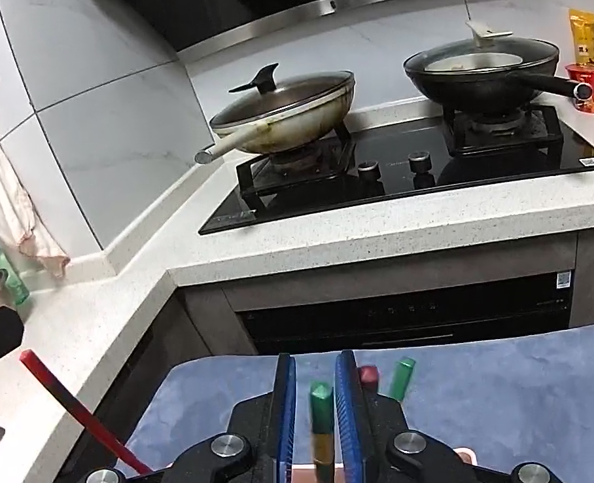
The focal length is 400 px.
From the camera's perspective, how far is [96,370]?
497mm

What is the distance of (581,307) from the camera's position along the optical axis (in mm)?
555

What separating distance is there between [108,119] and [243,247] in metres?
0.434

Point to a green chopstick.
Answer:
[322, 442]

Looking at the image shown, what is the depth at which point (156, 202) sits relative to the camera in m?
0.893

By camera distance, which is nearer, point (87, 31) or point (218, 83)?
point (87, 31)

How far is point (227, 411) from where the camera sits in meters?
0.436

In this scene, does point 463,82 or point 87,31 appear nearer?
point 463,82

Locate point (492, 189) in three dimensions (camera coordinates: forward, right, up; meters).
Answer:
(0.570, 0.299, 0.084)

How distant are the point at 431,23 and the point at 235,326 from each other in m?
0.857

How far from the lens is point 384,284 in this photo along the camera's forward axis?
61.8cm

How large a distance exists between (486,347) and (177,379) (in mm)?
392

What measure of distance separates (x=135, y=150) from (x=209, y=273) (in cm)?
38.9

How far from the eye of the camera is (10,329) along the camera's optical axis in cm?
13.2

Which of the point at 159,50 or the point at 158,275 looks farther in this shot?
the point at 159,50

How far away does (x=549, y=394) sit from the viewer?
311mm

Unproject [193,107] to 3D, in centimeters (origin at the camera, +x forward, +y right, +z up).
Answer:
(110.9, -30.0, 39.2)

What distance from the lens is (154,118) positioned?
0.931m
